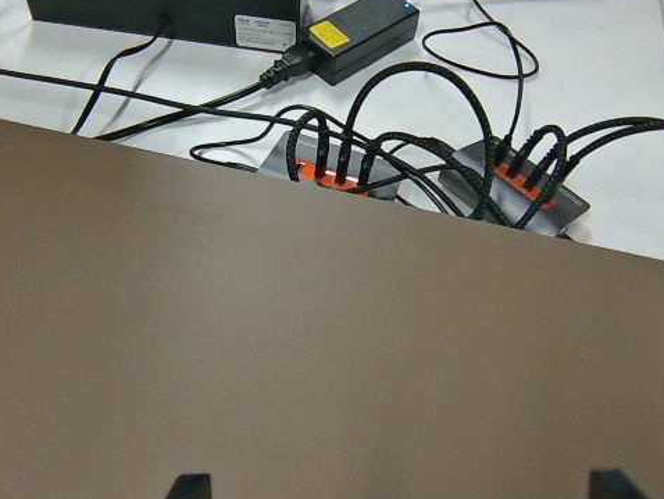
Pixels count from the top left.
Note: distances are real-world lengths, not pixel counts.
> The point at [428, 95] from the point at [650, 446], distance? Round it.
13 inches
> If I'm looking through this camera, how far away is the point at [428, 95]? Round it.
21 inches
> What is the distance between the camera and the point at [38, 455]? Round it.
11 inches
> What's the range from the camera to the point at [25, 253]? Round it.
13 inches
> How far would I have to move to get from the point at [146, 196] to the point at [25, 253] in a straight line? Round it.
3 inches
